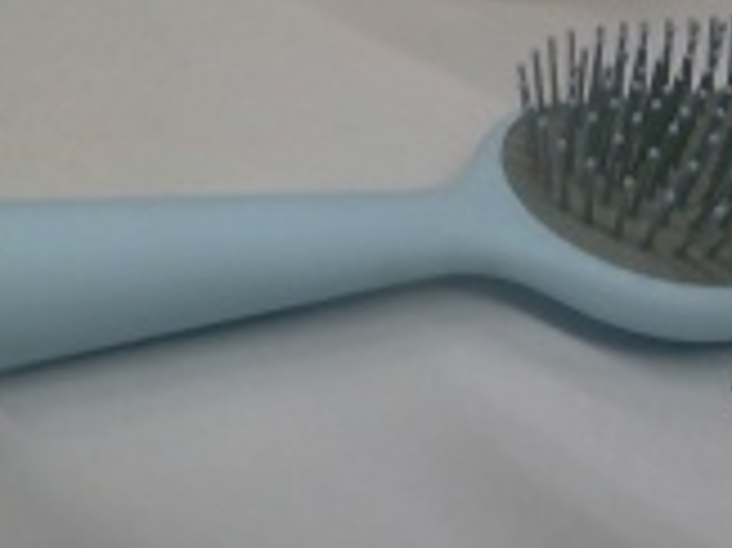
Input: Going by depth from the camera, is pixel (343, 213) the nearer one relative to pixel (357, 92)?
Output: yes
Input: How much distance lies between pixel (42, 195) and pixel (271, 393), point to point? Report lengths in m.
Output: about 0.073 meters
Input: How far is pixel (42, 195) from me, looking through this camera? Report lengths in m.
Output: about 0.210 meters
